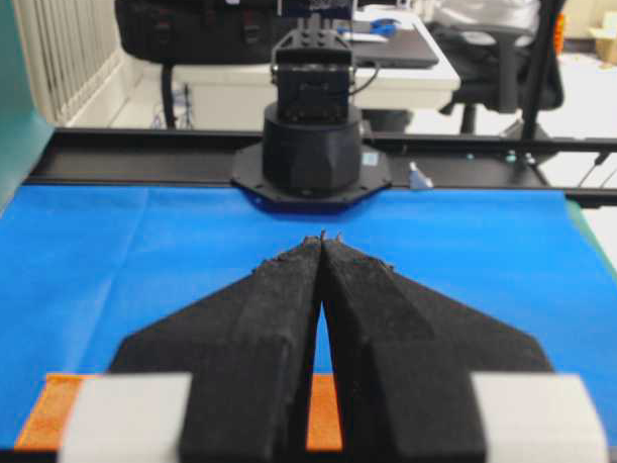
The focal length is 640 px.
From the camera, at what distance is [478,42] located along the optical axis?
6.337 ft

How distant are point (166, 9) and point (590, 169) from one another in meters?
0.89

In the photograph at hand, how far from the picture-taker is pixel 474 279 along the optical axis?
0.68 metres

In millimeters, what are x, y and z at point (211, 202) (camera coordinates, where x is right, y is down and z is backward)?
(-124, -37, -821)

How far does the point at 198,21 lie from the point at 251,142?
1.708 feet

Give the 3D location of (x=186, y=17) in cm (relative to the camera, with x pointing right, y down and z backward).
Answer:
(-25.6, -44.9, -134.2)

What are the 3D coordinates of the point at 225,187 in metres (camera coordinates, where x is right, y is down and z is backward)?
(-0.110, -0.058, -0.852)

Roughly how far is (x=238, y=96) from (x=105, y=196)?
645mm

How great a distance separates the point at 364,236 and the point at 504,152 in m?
0.35

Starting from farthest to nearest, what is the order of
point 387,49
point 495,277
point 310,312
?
point 387,49
point 495,277
point 310,312

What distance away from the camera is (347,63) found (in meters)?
0.74

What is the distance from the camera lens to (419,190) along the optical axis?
85.3 cm

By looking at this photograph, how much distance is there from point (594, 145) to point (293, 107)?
50.4 centimetres

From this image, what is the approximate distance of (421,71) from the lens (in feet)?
4.63

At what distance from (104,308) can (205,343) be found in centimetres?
56.9

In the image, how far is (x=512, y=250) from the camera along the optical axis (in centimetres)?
73.0

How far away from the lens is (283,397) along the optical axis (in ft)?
0.30

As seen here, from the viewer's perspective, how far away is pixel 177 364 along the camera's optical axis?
8.9 centimetres

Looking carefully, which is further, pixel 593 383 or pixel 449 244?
pixel 449 244

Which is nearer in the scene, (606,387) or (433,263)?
(606,387)

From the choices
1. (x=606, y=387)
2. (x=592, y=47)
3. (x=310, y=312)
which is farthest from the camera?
(x=592, y=47)

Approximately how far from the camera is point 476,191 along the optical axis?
85.6cm
